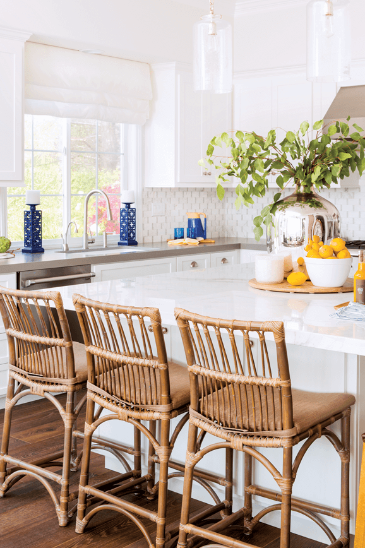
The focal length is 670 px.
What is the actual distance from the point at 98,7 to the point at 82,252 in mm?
1757

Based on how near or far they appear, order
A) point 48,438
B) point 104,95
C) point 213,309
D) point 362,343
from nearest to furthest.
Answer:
point 362,343 < point 213,309 < point 48,438 < point 104,95

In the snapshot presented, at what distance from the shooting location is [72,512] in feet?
8.99

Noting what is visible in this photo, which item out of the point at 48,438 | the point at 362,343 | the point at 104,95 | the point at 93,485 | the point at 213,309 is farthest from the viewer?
the point at 104,95

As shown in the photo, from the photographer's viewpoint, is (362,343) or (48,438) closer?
(362,343)

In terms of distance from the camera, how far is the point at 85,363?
2742 mm

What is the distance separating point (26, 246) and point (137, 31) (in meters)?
1.86

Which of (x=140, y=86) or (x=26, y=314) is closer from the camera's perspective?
(x=26, y=314)

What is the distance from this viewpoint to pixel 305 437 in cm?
209

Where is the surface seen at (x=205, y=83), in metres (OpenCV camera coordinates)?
(0.09, -0.71, 2.50)

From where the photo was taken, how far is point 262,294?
2.82 meters

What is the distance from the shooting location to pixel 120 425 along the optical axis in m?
3.12

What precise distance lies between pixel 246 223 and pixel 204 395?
4.34 meters

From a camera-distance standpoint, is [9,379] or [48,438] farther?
[48,438]

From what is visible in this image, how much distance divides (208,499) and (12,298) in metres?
1.16

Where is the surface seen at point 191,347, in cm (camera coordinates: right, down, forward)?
(3, 24, 217)

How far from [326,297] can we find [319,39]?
1021 millimetres

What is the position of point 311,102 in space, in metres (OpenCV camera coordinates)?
(1.06, -1.41, 5.52)

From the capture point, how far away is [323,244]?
312cm

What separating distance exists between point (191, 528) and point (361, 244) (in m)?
3.45

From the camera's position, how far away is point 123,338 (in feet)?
7.63

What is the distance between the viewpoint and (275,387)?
2.04m

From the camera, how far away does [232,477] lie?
2.64 metres
